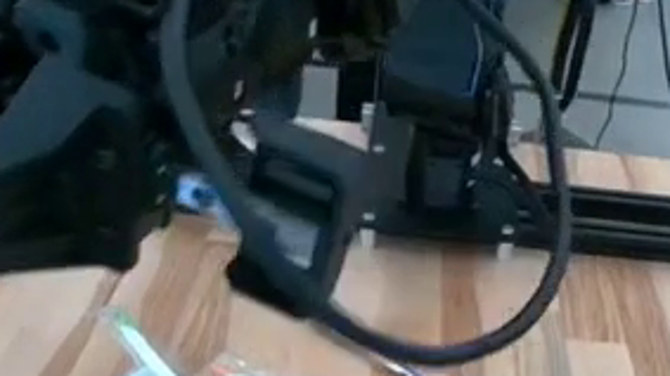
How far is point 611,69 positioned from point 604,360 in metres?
3.034

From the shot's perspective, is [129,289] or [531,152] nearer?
[129,289]

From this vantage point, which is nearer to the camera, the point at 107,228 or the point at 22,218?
the point at 22,218

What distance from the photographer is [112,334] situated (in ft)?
1.643

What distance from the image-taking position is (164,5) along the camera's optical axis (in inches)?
8.43

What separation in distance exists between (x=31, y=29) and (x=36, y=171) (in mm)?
43

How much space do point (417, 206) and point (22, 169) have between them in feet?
1.411

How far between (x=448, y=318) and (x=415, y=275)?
52mm

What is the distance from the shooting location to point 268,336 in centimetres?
50.3

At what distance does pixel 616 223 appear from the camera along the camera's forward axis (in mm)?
615

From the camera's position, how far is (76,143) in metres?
0.204

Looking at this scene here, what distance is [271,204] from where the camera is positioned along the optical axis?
0.740ft

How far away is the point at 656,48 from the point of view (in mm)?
3523

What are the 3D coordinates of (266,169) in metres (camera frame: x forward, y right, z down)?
(0.226, -0.019, -0.005)

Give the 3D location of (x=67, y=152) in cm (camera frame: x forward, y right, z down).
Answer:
(20.3, -6.5, -0.8)

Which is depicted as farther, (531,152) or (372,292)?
(531,152)

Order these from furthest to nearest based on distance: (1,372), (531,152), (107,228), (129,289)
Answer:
1. (531,152)
2. (129,289)
3. (1,372)
4. (107,228)

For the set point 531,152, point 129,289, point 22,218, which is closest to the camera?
point 22,218

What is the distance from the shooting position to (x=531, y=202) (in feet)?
1.996

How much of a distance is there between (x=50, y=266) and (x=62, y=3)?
0.069 metres

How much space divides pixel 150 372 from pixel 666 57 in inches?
132.42

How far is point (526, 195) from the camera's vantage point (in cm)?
61.1

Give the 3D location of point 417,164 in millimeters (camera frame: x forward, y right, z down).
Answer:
(597, 65, -17)
